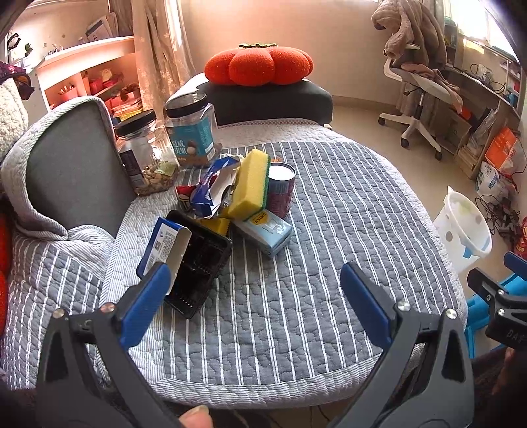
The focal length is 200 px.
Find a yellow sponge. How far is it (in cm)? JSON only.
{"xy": [250, 184], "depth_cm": 25.1}
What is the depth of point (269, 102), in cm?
56.8
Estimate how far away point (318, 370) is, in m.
0.178
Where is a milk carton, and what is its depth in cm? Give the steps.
Location: (267, 232)
Endpoints: (251, 242), (274, 214)
Apparent span = sqrt((274 - 251)^2 + (242 - 214)^2) = 36 px
Real span ≈ 5.4 cm
Depth = focal length * real span / apparent span = 200 * 5.4 / 36 = 30.0 cm
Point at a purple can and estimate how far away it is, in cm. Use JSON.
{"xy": [282, 191], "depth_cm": 29.8}
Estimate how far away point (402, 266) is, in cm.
25.9
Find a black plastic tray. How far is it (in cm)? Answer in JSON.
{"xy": [200, 260], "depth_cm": 24.9}
